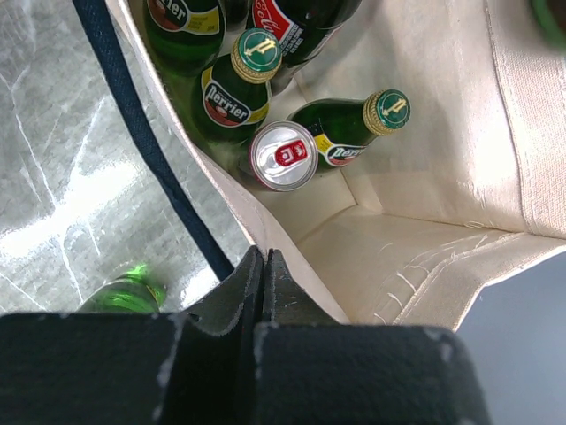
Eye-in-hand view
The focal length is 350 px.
nearer item, the Coca-Cola bottle at (x=303, y=24) vs the can at (x=281, y=155): Coca-Cola bottle
the green cap at (x=256, y=53) real width (centimeters): 3
the can at (x=281, y=155) grip opening (centimeters): 5
the green cap at (x=256, y=53) z-depth (centimeters): 19
